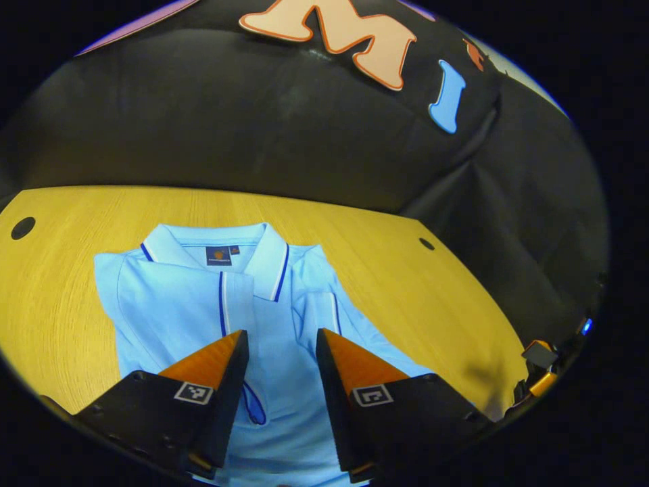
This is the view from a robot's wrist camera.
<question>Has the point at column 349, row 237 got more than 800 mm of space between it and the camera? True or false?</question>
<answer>False.</answer>
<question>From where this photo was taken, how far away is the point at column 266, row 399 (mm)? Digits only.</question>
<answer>114</answer>
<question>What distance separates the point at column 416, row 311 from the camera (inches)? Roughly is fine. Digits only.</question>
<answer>10</answer>
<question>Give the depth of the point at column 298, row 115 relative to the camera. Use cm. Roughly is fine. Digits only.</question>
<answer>29</answer>
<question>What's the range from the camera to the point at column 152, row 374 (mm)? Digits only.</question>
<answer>51</answer>
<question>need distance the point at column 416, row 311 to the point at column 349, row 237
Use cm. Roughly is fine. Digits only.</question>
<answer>18</answer>
